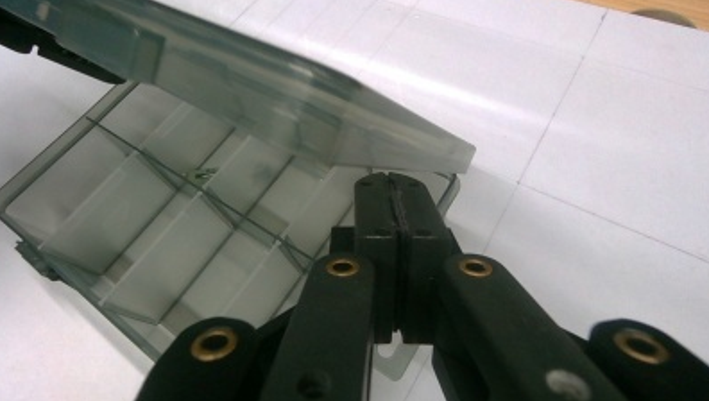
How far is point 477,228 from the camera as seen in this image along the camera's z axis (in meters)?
0.20

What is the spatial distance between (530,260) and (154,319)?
0.19 meters

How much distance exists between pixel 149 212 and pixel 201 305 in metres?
0.07

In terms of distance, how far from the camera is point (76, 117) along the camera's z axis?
274 mm

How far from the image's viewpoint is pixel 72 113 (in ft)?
0.91

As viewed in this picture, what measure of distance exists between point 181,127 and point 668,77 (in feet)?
0.93

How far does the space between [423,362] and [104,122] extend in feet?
0.67

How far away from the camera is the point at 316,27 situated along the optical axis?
287mm

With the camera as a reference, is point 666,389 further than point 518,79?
No

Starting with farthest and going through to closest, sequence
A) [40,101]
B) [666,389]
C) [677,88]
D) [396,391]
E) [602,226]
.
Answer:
[40,101] → [677,88] → [602,226] → [396,391] → [666,389]

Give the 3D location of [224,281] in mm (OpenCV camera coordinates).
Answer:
(-67, 42, 201)

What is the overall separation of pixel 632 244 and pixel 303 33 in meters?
0.25

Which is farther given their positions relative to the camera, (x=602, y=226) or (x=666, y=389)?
(x=602, y=226)

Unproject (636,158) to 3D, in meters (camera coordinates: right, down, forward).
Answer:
(0.151, -0.023, 0.206)

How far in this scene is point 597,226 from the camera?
0.628 ft

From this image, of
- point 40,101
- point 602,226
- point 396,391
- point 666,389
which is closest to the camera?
point 666,389

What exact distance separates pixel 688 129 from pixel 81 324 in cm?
33.9

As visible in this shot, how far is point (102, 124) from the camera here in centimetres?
21.0

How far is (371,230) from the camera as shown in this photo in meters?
0.08

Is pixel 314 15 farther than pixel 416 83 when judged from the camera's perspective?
Yes

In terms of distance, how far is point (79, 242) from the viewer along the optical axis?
0.628ft

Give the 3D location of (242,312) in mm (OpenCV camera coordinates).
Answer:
(-46, 46, 161)

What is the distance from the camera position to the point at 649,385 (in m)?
0.05
